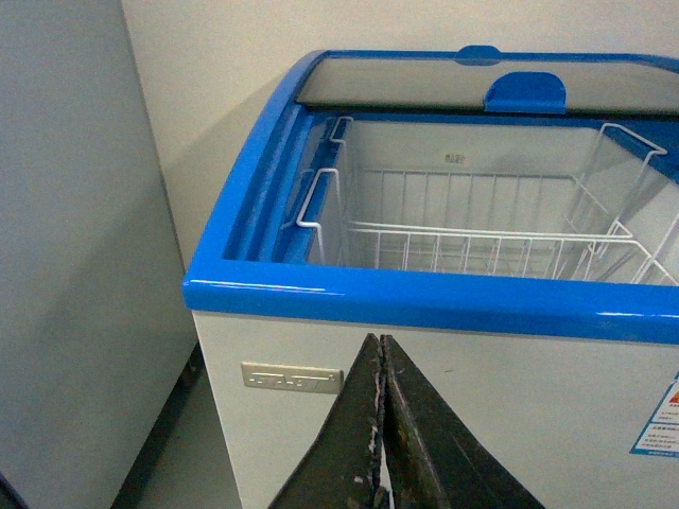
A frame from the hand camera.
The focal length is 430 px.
The z-distance from the camera to the spot at pixel column 546, row 403 is 281mm.
Measured from the camera, the spot at pixel column 265, row 415 is 318mm away.
The distance between the lens and the spot at pixel column 501, row 93 is 437mm.
Measured from the camera, the spot at pixel column 421, row 175 is 757mm away.
In this photo, of the spot at pixel column 273, row 222 and the spot at pixel column 494, row 320, the more distant one is the spot at pixel column 273, row 222.
The spot at pixel column 634, row 428 is at a depth of 287mm.
The spot at pixel column 421, row 175 and the spot at pixel column 501, row 93 are 322mm apart.
